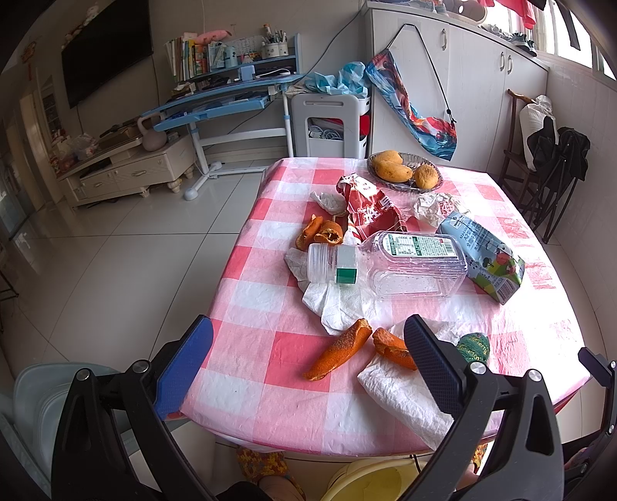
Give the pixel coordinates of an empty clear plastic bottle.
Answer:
[390,265]

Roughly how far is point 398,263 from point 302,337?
0.364 feet

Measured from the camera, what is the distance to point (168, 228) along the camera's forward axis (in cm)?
107.0

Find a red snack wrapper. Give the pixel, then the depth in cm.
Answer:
(370, 208), 31.7 cm

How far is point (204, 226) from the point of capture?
1.054 meters

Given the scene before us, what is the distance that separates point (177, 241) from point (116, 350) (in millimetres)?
572

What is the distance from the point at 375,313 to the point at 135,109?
6.557 ft

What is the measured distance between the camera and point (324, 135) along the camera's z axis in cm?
113.1

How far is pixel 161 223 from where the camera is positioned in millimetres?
1108

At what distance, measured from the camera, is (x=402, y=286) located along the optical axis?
8.90 inches

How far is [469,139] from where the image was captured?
100.7 cm

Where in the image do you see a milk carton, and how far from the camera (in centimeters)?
[486, 262], 20.9 centimeters

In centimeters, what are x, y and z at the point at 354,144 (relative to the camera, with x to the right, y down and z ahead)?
(23.4, -52.6, 108.3)

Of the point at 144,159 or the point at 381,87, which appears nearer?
the point at 381,87

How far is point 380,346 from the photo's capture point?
7.14 inches

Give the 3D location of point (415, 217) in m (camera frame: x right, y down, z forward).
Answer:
(0.161, -0.049, 0.327)

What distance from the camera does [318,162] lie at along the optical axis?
1.510 ft

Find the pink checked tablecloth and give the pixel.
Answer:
[251, 370]

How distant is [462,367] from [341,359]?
13.0 cm

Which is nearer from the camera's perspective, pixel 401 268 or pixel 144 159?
pixel 401 268

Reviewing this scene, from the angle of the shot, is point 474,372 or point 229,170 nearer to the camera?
point 474,372
